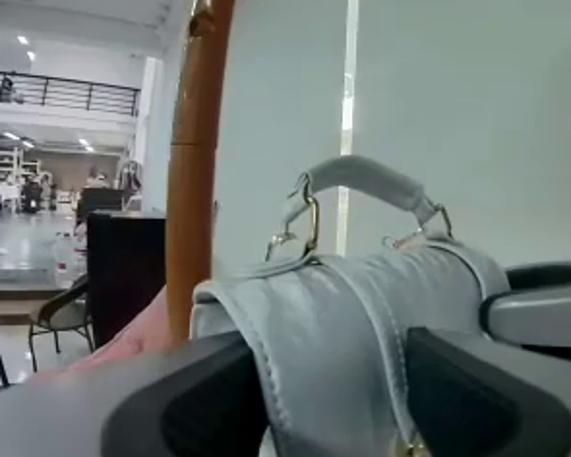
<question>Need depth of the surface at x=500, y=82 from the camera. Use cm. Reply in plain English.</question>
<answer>Looking through the camera, the surface at x=500, y=82 is about 39.6 cm away.</answer>
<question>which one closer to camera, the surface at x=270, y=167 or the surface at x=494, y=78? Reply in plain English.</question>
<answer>For the surface at x=270, y=167 versus the surface at x=494, y=78, closer to the camera is the surface at x=494, y=78.</answer>
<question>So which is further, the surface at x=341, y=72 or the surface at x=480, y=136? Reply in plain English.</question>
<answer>Depth comparison of the surface at x=341, y=72 and the surface at x=480, y=136: the farther is the surface at x=341, y=72.</answer>
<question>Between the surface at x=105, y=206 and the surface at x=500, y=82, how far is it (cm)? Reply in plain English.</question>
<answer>From the surface at x=500, y=82 to the surface at x=105, y=206 it is 372.8 cm.</answer>
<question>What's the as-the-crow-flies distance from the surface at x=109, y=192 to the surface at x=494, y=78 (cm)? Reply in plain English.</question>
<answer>The 3D distance between the surface at x=109, y=192 and the surface at x=494, y=78 comes to 379.6 cm.</answer>
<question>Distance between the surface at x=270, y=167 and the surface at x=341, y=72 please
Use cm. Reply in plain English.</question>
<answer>A string stretched from the surface at x=270, y=167 to the surface at x=341, y=72 would measure 49.7 cm.</answer>
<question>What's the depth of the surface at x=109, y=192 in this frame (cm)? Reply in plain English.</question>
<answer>The range from the camera to the surface at x=109, y=192 is 328.4 cm.</answer>
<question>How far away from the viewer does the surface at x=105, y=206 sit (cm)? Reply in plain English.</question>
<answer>The distance from the camera to the surface at x=105, y=206 is 319.7 cm.</answer>
